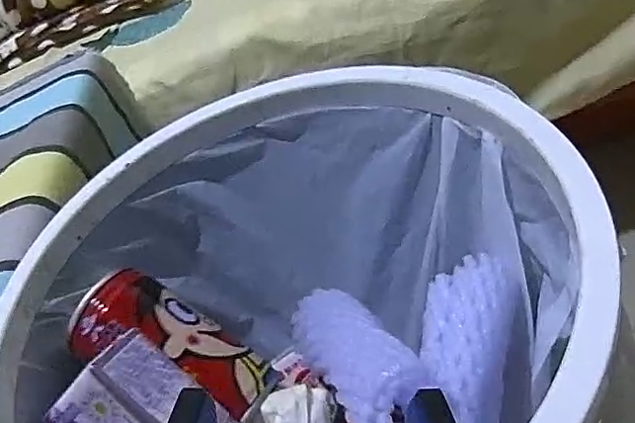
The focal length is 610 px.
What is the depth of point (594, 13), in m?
0.52
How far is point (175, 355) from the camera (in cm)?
23.5
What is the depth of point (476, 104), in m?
0.22
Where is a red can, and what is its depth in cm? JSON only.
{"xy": [129, 299], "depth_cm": 24.4}
